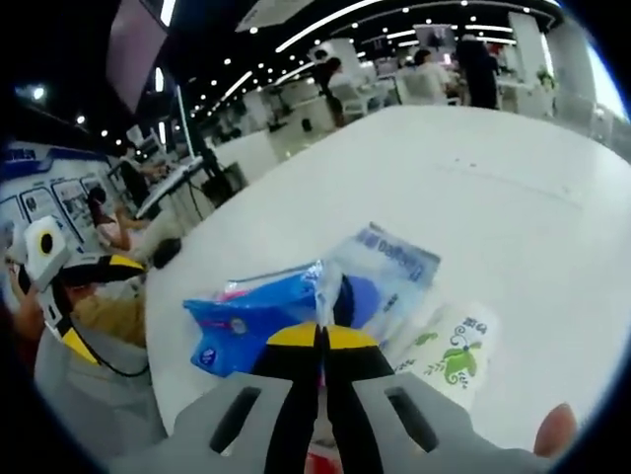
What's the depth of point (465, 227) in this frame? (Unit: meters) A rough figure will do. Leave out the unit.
0.20

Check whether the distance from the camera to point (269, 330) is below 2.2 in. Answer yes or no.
no

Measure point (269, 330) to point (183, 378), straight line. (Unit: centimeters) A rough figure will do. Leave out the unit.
17

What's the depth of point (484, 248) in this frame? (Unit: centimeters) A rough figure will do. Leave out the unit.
17

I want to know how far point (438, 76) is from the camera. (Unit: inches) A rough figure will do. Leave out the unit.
56

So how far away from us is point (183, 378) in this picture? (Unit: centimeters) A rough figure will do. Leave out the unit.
17

